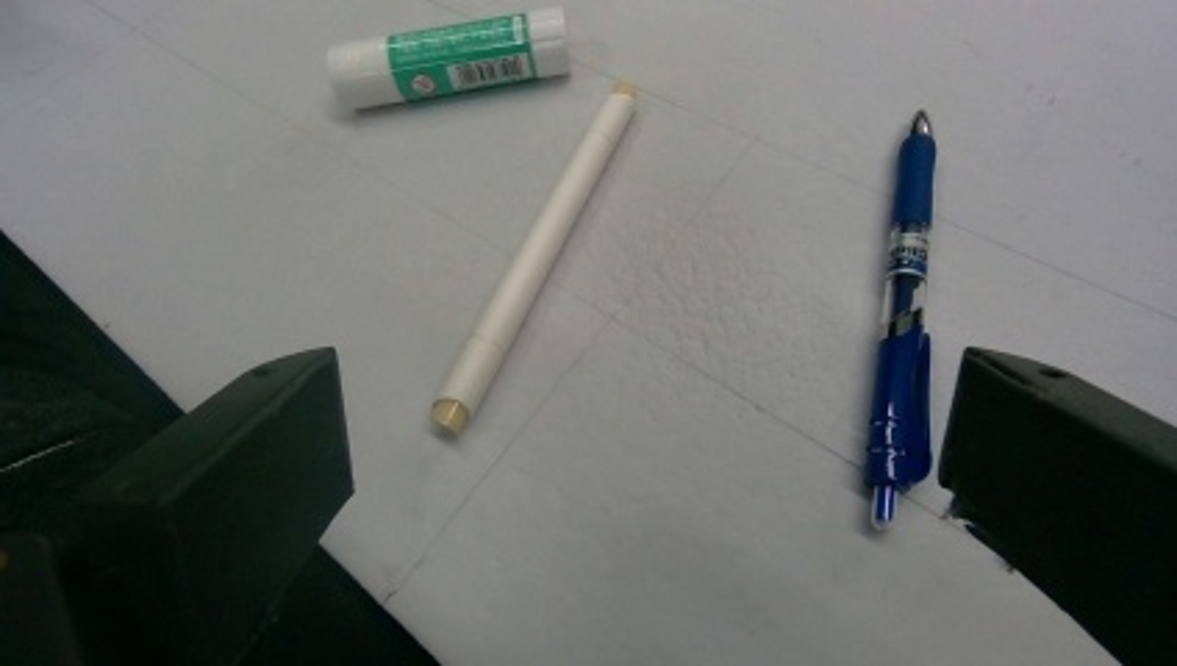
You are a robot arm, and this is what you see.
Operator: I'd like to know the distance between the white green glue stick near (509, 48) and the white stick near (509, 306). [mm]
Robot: approximately 111 mm
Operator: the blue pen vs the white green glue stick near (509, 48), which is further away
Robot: the white green glue stick
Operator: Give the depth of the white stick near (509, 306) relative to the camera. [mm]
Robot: approximately 194 mm
